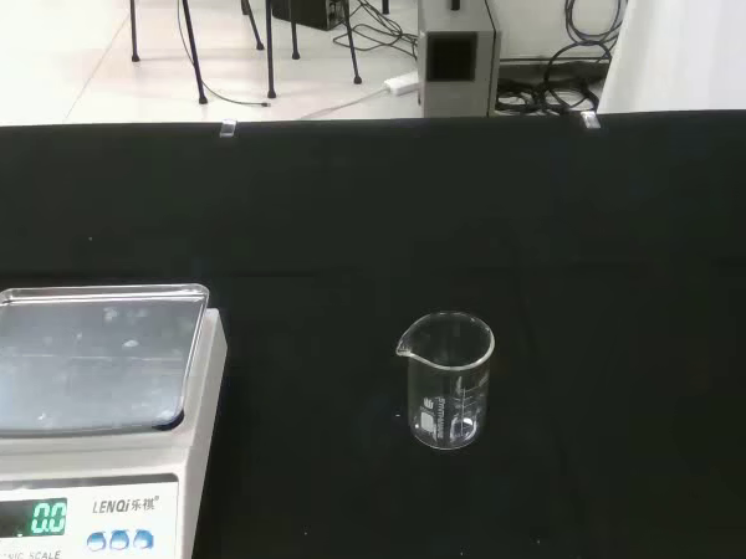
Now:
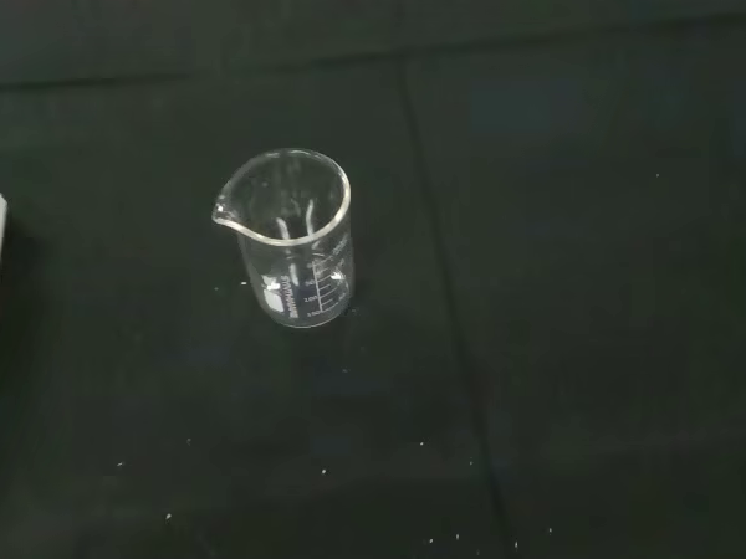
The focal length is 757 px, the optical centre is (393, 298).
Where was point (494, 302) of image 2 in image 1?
[594, 444]
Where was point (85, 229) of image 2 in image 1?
[283, 368]
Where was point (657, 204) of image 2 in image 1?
[722, 386]
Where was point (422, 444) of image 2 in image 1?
[538, 541]
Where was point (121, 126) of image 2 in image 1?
[311, 302]
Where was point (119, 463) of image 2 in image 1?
[305, 531]
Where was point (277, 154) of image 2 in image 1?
[444, 314]
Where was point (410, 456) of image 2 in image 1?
[530, 549]
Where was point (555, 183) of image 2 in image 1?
[639, 364]
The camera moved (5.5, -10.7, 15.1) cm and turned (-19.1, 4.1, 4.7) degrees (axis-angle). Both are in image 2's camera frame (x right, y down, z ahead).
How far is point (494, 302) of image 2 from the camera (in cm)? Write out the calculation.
Match in image 1: (594, 444)
Lens distortion: small
Corrected for the turn = (594, 444) rotated by (19.1, -4.1, -4.7) degrees = (537, 175)
Disparity in y = 175 - 302 = -127 px
Pixels from centre = 175 - 298 = -123 px
Depth = (focal length · move down - pixels from centre · move ahead) / disparity = (757 · (-10.7) - (-123) · 15.1) / (-127) = (-8099.9 - (-1857.3)) / (-127) = -6242.6 / (-127) = 49.2 cm
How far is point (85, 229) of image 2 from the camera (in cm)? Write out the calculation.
Match in image 1: (283, 368)
Lens distortion: small
Corrected for the turn = (283, 368) rotated by (19.1, -4.1, -4.7) degrees = (219, 123)
Disparity in x = 219 - 85 = 134 px
Pixels from centre = 219 - 393 = -174 px
Depth = (focal length · move right - pixels from centre · move ahead) / disparity = (757 · 5.5 - (-174) · 15.1) / 134 = (4163.5 - (-2627.4)) / 134 = 6790.9 / 134 = 50.7 cm
